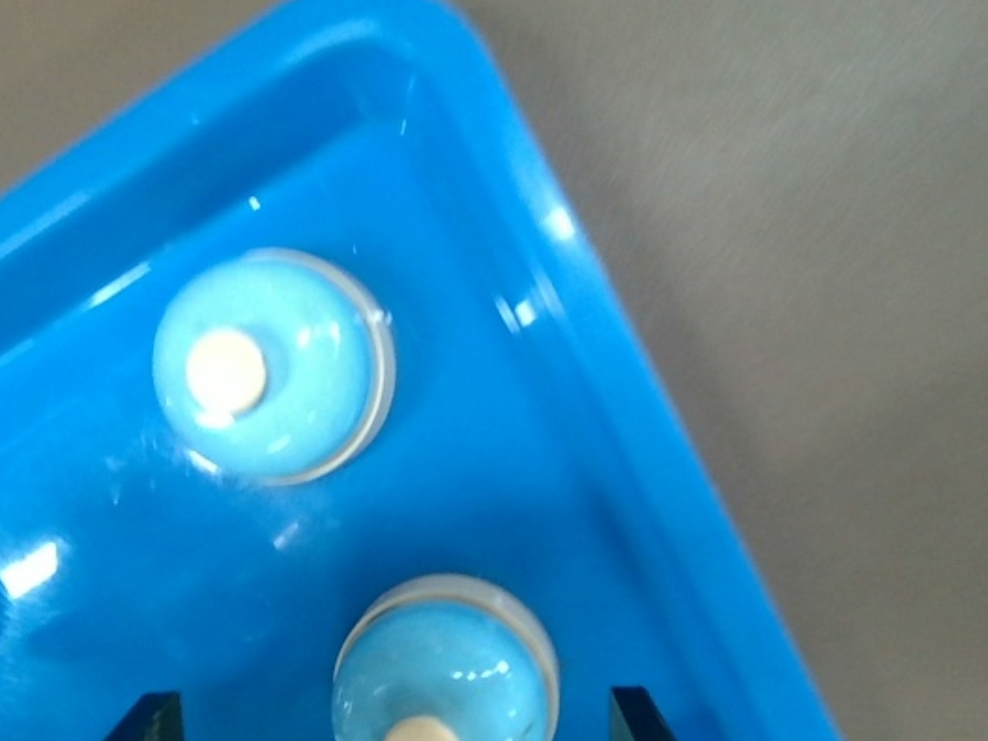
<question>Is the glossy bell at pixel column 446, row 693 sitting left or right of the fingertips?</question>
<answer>Right, as far as I can tell.</answer>
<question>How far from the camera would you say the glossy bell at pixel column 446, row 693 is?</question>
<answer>Close to 6.8 inches.</answer>
